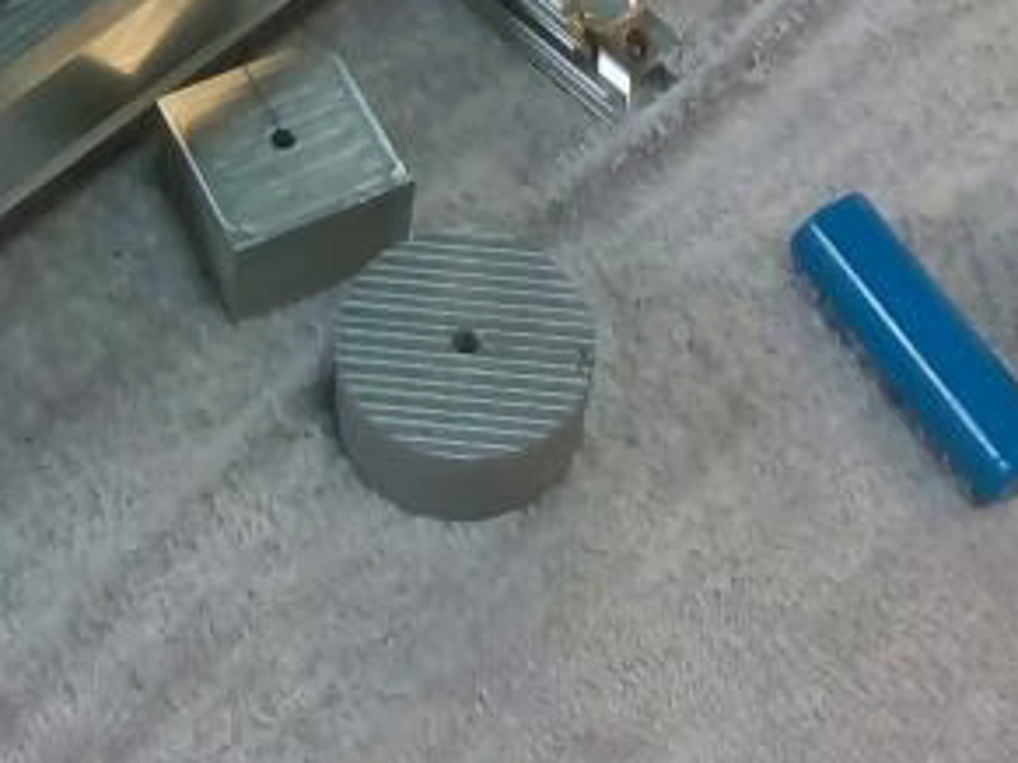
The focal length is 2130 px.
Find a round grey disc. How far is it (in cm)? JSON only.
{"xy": [467, 334], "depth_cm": 40.0}
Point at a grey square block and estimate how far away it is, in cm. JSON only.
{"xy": [299, 190], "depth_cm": 41.6}
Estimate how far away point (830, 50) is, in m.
0.460
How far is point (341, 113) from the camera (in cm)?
42.4
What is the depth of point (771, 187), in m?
0.444
